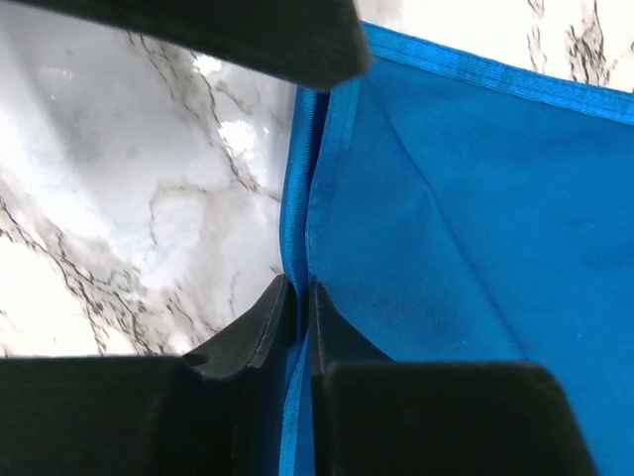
(1) Find the distance between the napkin at [475, 218] and the camera.
Solution: About 153 millimeters
(2) Depth estimate for the surface at [96, 81], please.
Solution: About 136 millimeters
(3) please estimate depth for the surface at [470, 273]
Solution: About 157 millimeters
(4) I need the actual distance from the surface at [341, 45] to the napkin at [475, 218], not the on-screen one.
Solution: About 101 millimeters
(5) Quick one: depth of the surface at [197, 185]?
Solution: About 144 millimeters
(6) what's the real distance the surface at [96, 81] to the surface at [168, 339]
Solution: About 100 millimeters
(7) What is the distance between the camera and the surface at [341, 45]?
Solution: About 75 millimeters
